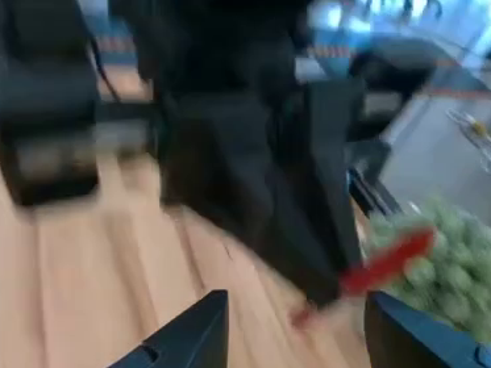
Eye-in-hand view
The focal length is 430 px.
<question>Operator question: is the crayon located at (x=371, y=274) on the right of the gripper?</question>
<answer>yes</answer>
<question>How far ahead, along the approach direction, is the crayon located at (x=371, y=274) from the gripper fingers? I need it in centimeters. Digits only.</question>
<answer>2.0</answer>
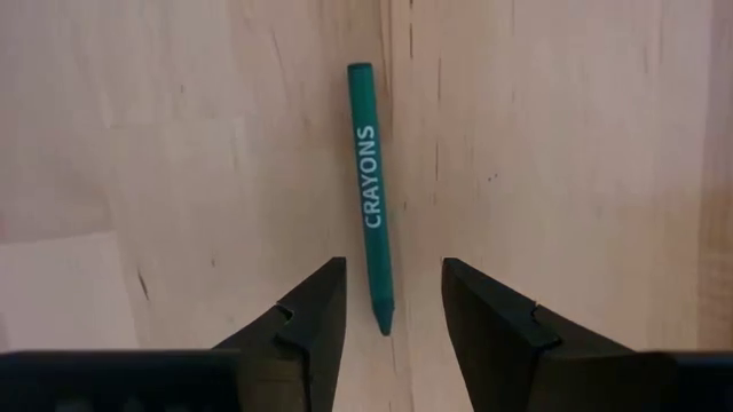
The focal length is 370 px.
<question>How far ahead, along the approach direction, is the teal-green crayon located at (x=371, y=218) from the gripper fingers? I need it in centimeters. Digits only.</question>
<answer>1.3</answer>
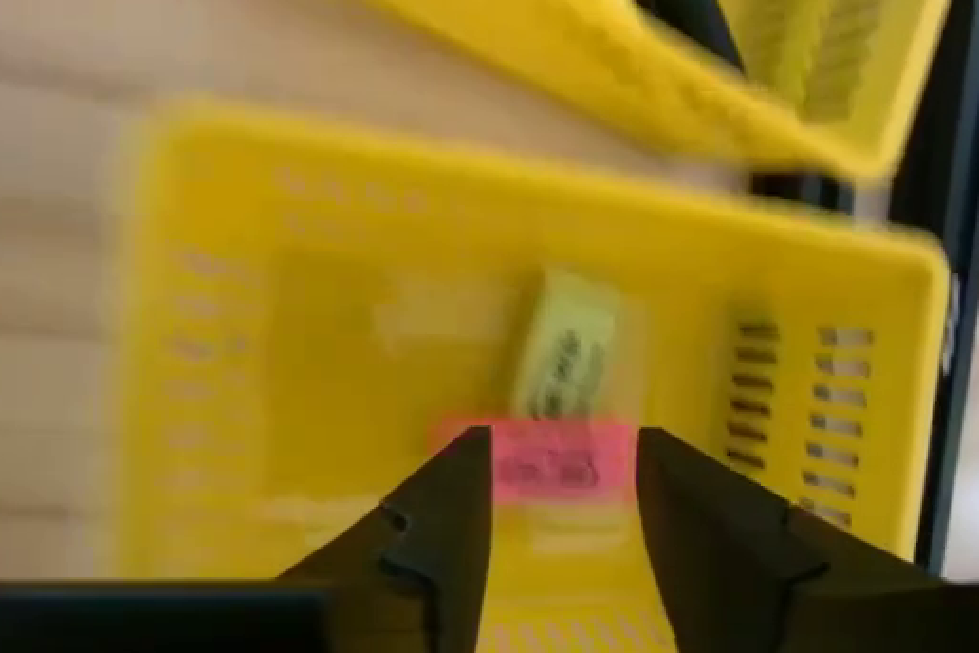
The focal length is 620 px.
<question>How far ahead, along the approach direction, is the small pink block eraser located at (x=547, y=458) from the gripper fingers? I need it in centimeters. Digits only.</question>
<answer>3.1</answer>
